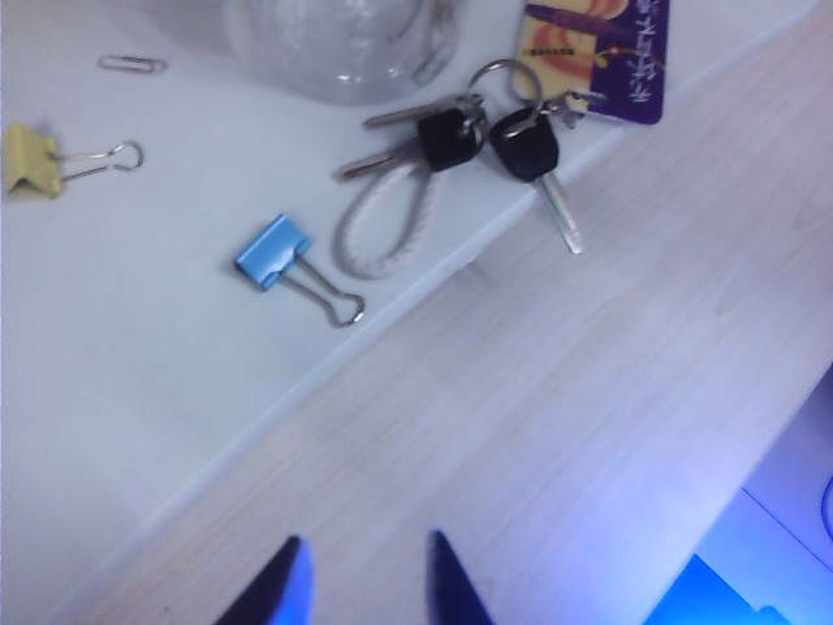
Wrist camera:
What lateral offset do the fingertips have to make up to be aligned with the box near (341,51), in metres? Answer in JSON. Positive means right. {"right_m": -0.030}
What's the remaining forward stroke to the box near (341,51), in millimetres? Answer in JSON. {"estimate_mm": 216}
